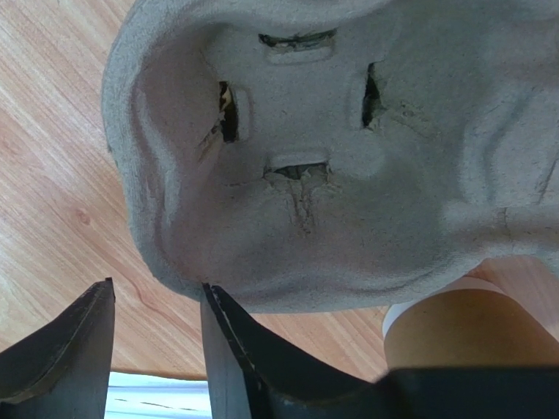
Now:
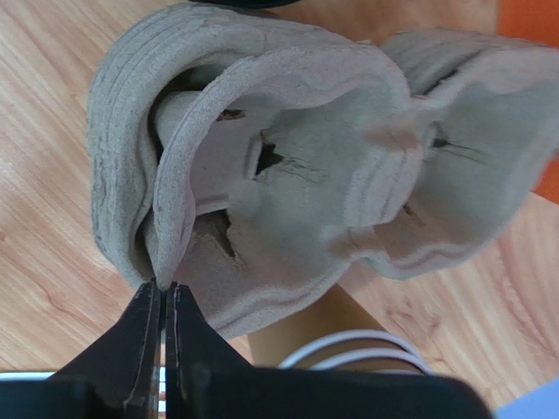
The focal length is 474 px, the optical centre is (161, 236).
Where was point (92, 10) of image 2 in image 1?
out of view
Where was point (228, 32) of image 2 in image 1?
out of view
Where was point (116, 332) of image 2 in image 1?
on the gripper
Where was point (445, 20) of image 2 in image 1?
out of view
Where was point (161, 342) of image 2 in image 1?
on the gripper
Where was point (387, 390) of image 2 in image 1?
on the gripper
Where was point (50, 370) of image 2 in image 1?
[134, 371]
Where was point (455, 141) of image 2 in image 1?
out of view
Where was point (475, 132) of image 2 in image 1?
out of view
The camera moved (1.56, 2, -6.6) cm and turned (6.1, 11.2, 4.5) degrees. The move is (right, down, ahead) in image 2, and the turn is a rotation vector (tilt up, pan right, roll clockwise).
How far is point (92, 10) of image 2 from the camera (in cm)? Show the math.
Same point in image 1: out of view, so can't triangulate
Estimated depth ≈ 22.9 cm
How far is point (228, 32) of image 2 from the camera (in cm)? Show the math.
Same point in image 1: out of view, so can't triangulate
Estimated depth ≈ 14.0 cm
